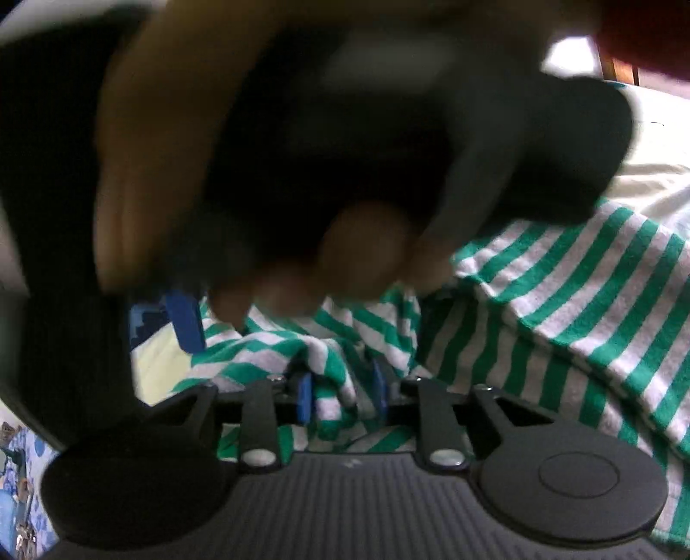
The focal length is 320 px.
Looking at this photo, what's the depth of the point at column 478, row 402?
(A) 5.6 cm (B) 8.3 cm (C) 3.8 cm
B
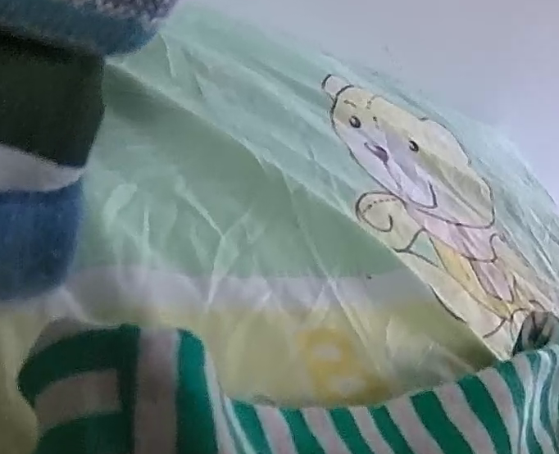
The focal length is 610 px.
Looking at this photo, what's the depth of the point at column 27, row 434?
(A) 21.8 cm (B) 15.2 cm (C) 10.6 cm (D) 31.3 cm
B
